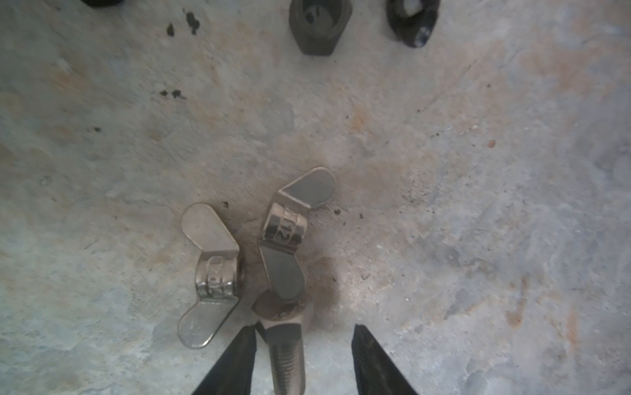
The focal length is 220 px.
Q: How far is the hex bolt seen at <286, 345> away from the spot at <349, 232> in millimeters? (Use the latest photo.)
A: Estimated: 53 millimeters.
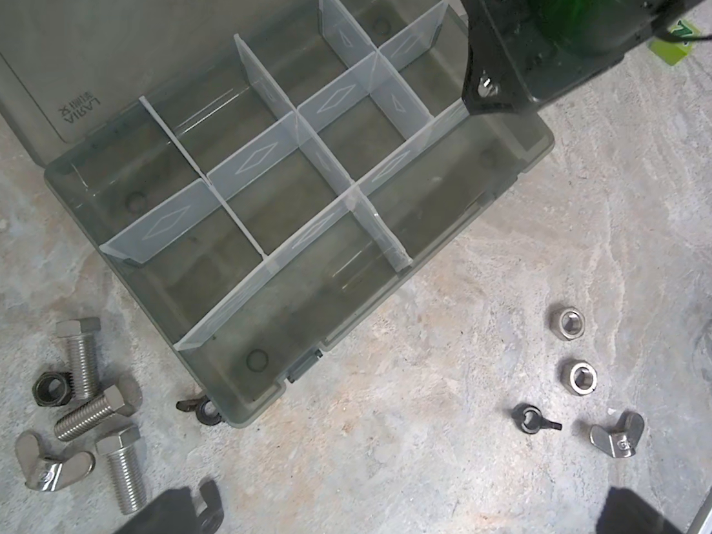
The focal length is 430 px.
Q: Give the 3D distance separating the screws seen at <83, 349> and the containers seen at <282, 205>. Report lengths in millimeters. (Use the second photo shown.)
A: roughly 160 millimeters
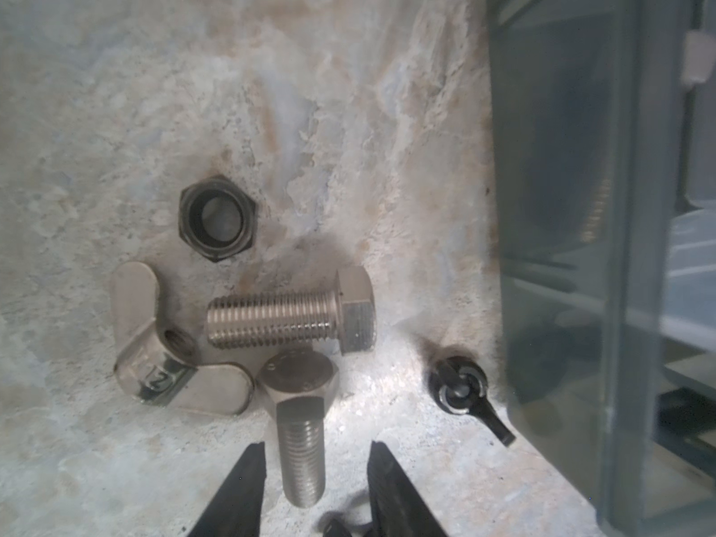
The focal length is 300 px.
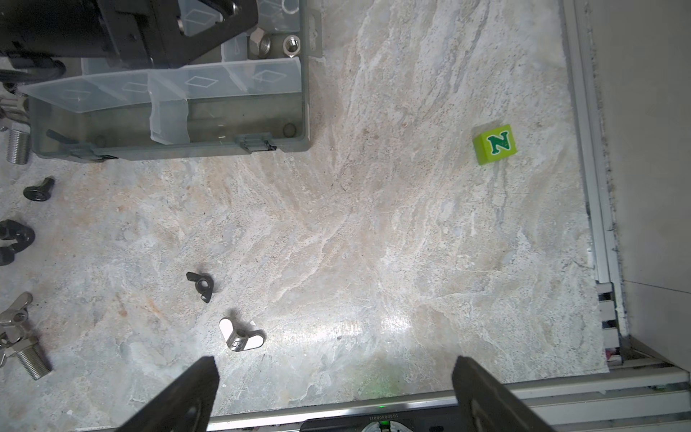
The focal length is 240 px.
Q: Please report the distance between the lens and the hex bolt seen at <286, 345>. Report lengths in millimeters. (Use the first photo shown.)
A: That's 91 millimeters.
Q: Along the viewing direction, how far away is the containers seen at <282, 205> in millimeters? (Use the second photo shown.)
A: Looks like 345 millimeters.
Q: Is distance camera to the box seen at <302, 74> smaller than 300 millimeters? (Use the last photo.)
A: Yes.
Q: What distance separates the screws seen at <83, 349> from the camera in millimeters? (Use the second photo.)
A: 309 millimeters or so.
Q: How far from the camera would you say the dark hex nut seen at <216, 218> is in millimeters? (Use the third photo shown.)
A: Estimated at 87 millimeters.
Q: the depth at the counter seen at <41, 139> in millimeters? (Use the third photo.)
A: Somewhere near 75 millimeters.
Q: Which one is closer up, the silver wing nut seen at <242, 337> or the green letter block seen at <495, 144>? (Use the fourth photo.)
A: The green letter block is the nearer one.
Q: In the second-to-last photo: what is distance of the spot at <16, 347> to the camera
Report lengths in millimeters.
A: Roughly 80 millimeters from the viewpoint.
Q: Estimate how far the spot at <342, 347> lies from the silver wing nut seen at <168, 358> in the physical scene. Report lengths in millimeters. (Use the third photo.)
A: ~49 millimeters
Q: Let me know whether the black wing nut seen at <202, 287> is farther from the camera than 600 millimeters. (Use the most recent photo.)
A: No.
